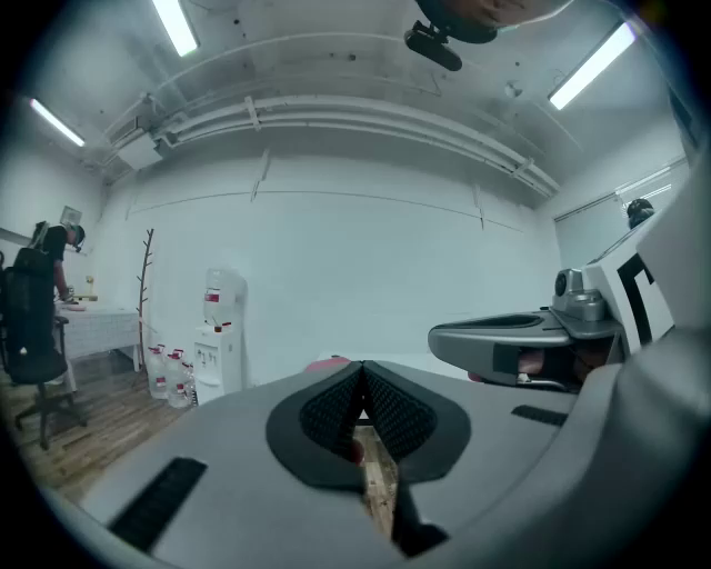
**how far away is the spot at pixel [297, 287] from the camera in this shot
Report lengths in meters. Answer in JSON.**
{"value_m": 1.34}

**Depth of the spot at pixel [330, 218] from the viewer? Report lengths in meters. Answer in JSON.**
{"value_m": 1.45}

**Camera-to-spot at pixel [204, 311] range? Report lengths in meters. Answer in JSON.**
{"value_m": 0.99}

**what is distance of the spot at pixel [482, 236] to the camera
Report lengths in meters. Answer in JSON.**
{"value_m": 1.65}

